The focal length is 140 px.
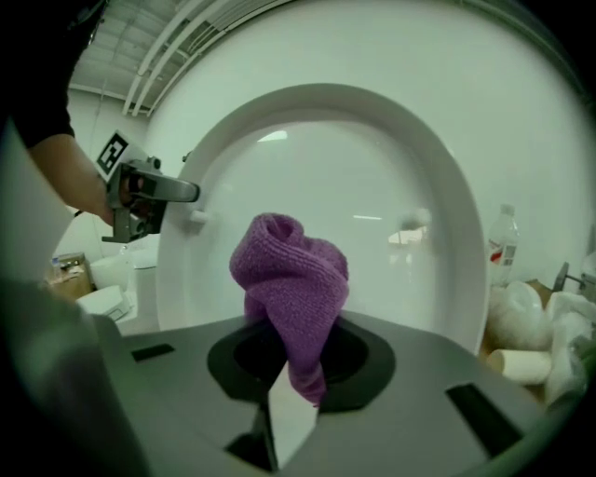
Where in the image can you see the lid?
[383, 177]

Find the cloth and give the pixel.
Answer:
[291, 279]

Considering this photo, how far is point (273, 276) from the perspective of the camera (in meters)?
0.077

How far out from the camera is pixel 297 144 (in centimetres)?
15.0

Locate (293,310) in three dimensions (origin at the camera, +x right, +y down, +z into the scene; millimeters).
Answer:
(-4, 38, 70)

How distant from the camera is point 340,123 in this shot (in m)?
0.142

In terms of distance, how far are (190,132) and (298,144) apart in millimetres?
934

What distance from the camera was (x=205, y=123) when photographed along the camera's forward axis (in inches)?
20.54

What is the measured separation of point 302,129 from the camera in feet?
0.488

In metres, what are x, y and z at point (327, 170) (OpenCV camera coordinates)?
(0.028, -0.074, 0.143)

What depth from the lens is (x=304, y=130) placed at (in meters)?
0.148

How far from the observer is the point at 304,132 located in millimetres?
149

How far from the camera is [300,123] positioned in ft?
0.489
